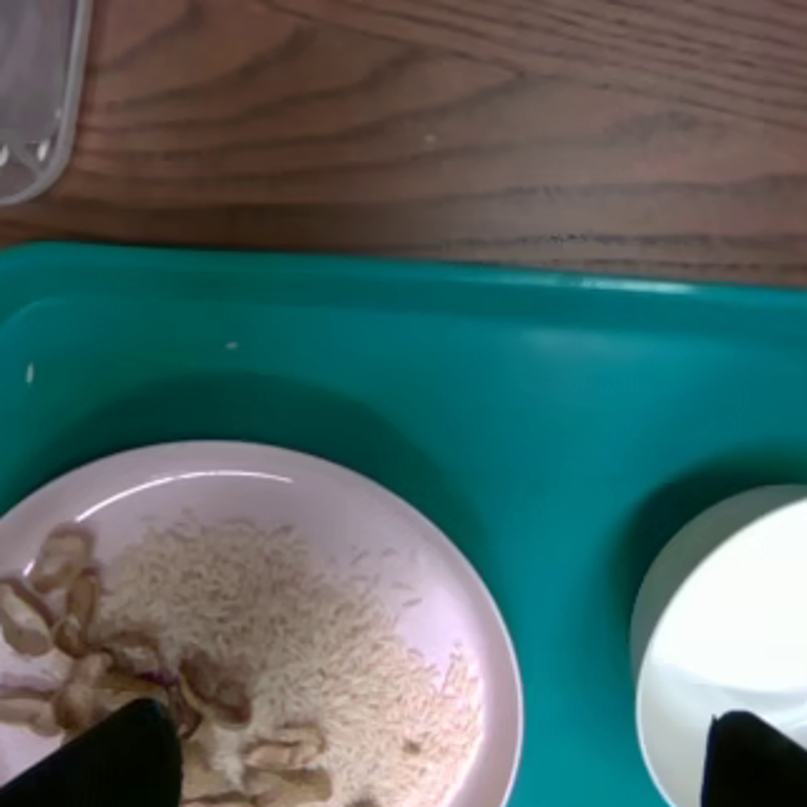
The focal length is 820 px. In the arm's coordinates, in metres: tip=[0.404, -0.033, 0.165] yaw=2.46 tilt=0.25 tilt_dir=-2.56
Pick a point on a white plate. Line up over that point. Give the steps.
White plate: pixel (267, 486)
Spot straight below the gripper: (403, 443)
Offset right in the image ≈ -0.043 m
Offset up in the image ≈ -0.012 m
Image right, in the arm's axes = (cos(yaw), sin(yaw)) = (cos(2.46), sin(2.46)) = (-0.777, 0.630)
Image up, in the arm's axes = (-sin(yaw), cos(yaw)) = (-0.630, -0.777)
Move = offset right × image right + offset up × image up = -0.043 × (-0.777, 0.630) + (-0.012) × (-0.630, -0.777) = (0.041, -0.018) m
Target = tip + move = (0.404, -0.033) + (0.041, -0.018) = (0.445, -0.051) m
Distance to move = √(0.041² + (-0.018)²) = 0.045 m
Lined up before moving (within 0.02 m)? 0.045 ≥ 0.02, so no
